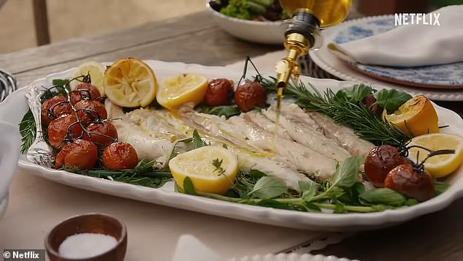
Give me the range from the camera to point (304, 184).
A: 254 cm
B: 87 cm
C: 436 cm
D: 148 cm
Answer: B
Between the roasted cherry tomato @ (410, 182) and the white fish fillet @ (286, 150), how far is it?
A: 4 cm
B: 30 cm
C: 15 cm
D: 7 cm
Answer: C
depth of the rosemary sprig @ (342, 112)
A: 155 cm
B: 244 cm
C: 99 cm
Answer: C
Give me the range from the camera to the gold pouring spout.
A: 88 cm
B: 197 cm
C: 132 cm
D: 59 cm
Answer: A
